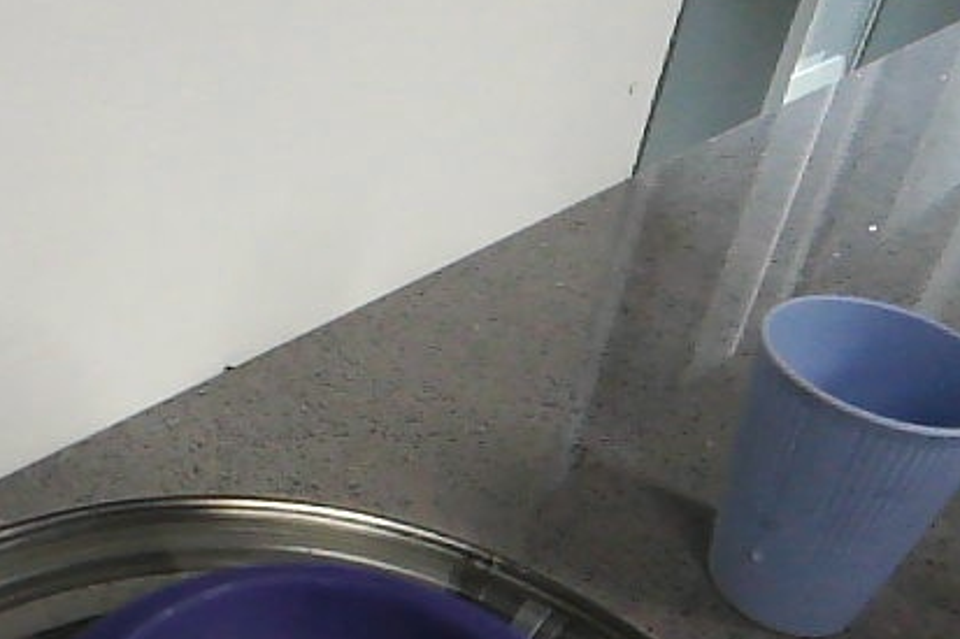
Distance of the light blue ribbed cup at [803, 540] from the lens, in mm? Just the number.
393
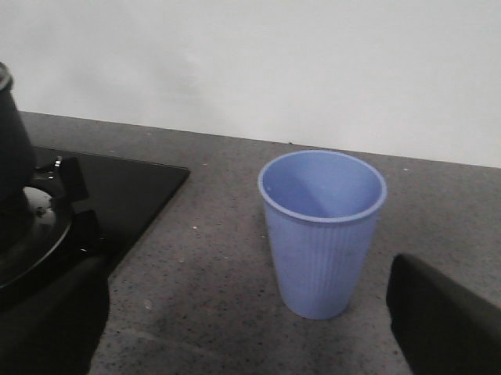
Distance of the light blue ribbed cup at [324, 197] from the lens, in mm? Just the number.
297
